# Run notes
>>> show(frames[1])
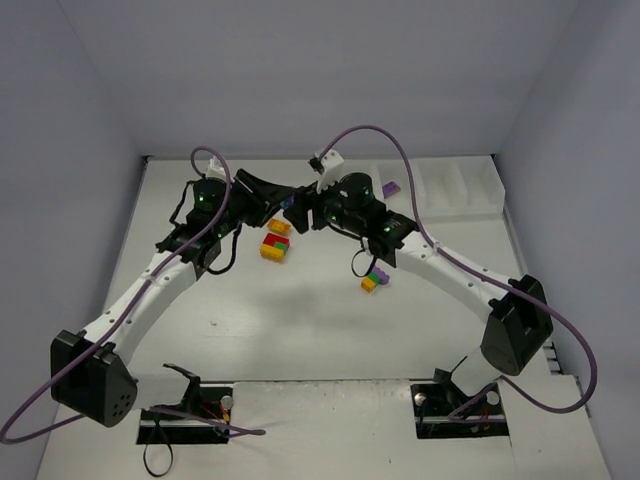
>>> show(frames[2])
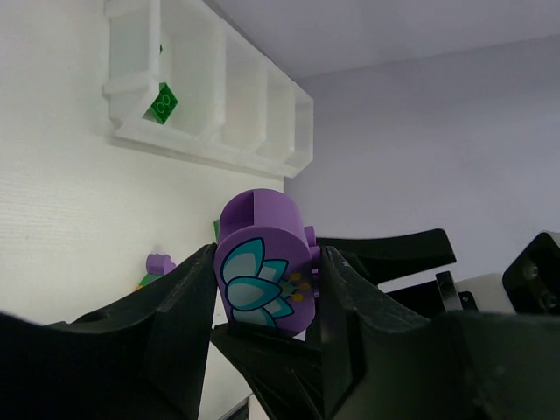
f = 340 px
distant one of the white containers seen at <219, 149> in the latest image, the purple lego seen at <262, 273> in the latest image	the white containers
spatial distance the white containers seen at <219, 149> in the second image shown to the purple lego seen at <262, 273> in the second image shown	41.0 centimetres
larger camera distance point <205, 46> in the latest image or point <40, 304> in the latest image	point <205, 46> in the latest image
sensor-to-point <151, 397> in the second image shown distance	7.4 centimetres
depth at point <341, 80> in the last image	82.3 centimetres
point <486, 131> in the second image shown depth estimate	69.0 centimetres
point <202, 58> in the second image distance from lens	45.0 centimetres
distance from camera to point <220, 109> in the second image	45.4 centimetres
